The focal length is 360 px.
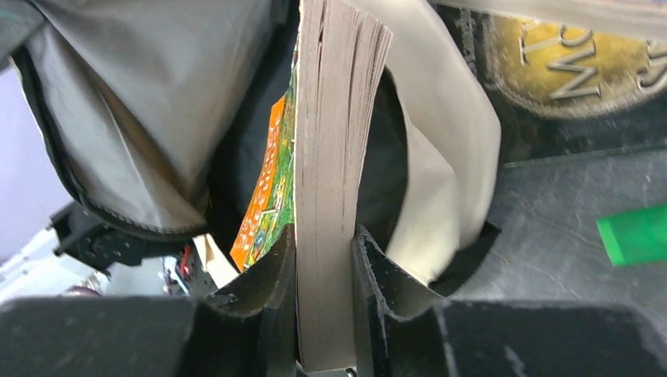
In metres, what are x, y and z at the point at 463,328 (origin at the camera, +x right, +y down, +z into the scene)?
(0.013, 0.014, 0.036)

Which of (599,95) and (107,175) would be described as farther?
(107,175)

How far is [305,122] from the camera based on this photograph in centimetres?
11.6

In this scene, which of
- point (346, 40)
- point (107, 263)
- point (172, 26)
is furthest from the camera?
point (107, 263)

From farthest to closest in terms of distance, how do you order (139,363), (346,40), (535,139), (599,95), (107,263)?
1. (107,263)
2. (535,139)
3. (599,95)
4. (346,40)
5. (139,363)

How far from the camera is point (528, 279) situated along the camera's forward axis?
0.22 metres

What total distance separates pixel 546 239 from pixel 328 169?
16.9cm

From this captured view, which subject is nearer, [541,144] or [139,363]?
[139,363]

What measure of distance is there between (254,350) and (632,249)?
204mm

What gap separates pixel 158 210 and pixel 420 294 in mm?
264

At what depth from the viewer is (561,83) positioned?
0.20m

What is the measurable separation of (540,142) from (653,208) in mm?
62

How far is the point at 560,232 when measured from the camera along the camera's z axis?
0.21m

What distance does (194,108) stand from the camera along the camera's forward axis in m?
0.29

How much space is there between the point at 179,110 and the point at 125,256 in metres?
0.23

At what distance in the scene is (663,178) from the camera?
183mm

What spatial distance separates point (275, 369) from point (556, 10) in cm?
22.9

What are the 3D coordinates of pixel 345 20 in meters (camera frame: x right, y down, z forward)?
(0.004, -0.055, 0.117)

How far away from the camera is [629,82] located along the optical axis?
179 millimetres

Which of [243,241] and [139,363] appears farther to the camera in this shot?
[243,241]

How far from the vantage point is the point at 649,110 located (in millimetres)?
175

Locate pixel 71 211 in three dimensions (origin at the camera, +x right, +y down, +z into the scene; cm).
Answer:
(-30.8, 2.7, 41.4)

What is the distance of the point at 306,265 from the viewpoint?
116mm
